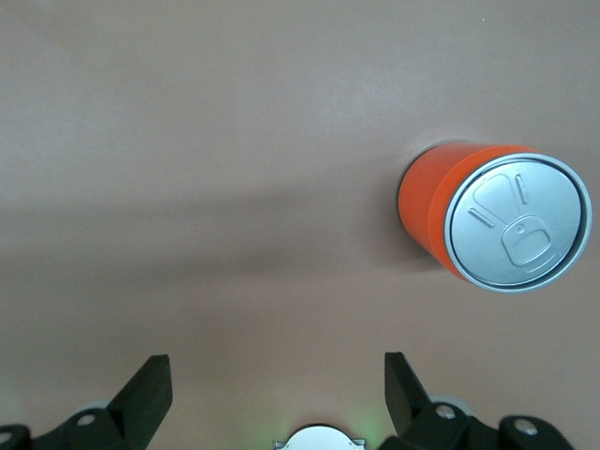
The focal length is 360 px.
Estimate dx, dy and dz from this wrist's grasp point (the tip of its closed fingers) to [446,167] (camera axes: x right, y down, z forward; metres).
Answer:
(0.194, -0.135, 0.295)

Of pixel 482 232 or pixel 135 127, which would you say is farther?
pixel 135 127

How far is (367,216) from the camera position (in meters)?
0.62

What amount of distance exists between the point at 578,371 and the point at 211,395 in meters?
0.70

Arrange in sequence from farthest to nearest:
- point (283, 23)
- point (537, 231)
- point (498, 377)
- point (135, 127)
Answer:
point (498, 377)
point (135, 127)
point (283, 23)
point (537, 231)

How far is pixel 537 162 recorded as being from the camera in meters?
0.40

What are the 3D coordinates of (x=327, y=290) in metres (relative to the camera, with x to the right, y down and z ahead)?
(0.046, 0.115, 0.655)

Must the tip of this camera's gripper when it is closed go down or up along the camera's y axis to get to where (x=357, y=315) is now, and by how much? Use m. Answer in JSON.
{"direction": "down", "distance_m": 0.103}

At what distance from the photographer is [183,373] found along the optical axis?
27.85 inches

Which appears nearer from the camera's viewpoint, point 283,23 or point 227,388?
point 283,23

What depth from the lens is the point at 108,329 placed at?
2.273 feet

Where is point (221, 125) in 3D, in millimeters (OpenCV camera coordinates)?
(-133, -167, 595)

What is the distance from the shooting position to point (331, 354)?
68.5 cm

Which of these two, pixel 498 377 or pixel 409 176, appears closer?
pixel 409 176

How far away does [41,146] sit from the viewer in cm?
61.5

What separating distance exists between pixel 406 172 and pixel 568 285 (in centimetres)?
35.5

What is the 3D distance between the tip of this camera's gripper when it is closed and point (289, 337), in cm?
53.7

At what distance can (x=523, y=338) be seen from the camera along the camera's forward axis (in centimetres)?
65.9

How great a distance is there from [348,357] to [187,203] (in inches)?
16.09

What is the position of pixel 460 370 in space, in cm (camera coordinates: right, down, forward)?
(29.9, 27.2, 68.0)

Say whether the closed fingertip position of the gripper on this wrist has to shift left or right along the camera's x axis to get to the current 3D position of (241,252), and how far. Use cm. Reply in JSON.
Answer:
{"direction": "left", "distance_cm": 9.7}

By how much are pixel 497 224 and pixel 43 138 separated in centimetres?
71.0

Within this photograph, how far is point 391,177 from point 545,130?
253 millimetres

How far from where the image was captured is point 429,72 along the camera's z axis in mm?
563

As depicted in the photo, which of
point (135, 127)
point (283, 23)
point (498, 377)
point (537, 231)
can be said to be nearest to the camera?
point (537, 231)

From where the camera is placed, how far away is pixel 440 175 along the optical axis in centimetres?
45.8

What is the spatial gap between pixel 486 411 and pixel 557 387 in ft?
0.45
